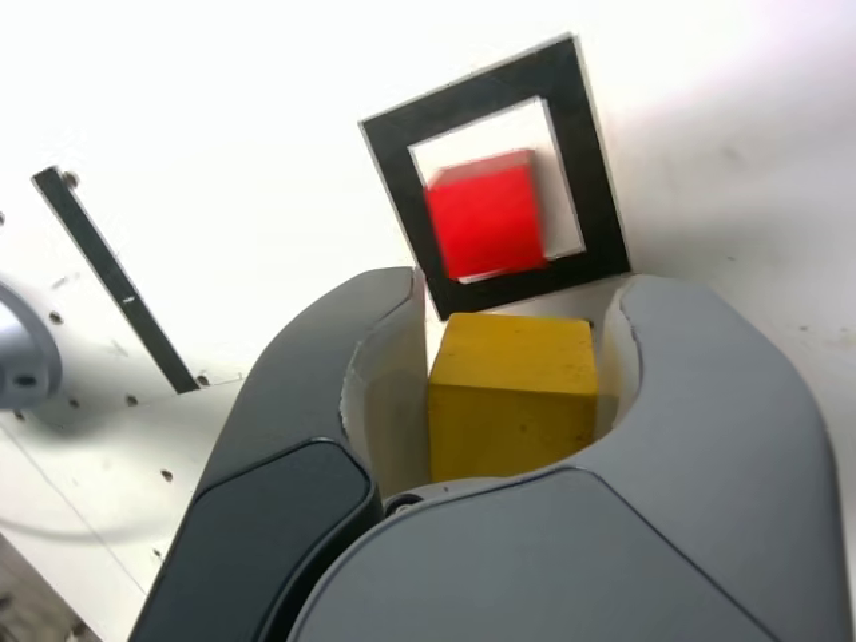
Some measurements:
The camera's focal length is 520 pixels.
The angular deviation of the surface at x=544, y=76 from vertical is 90 degrees.
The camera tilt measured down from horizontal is 60 degrees.
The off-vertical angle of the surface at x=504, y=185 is 86 degrees.
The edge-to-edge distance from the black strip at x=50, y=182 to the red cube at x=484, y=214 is 0.200 metres.
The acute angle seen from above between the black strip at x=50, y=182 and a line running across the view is 67 degrees.
